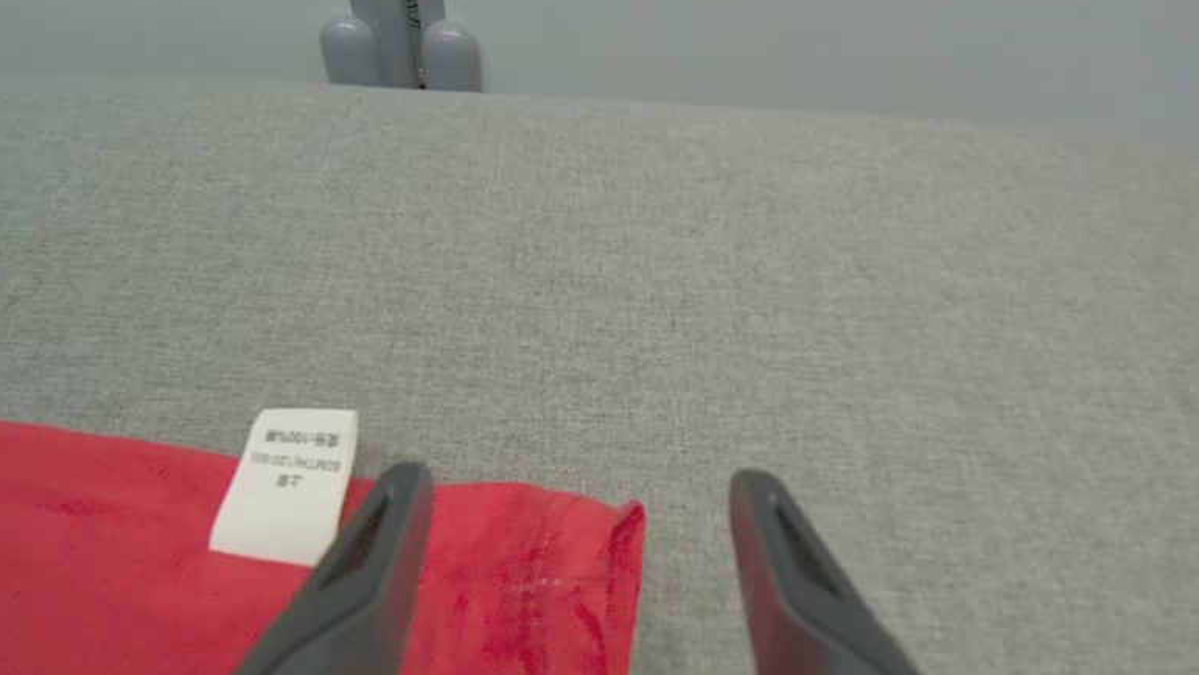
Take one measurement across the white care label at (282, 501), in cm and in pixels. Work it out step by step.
Physical span: about 3.2 cm
Edges: (267, 560), (306, 408)
Span in the image = sqrt((306 - 267)^2 + (560 - 408)^2) = 157 px
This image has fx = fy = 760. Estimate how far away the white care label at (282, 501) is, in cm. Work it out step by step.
Distance = focal length * physical span / span in the image = 760 * 3.2 / 157 = 15.5 cm
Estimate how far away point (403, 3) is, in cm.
51.1
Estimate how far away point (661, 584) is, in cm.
15.3
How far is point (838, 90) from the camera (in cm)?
53.4
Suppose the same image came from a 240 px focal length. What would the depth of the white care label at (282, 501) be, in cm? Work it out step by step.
Distance = focal length * physical span / span in the image = 240 * 3.2 / 157 = 4.9 cm
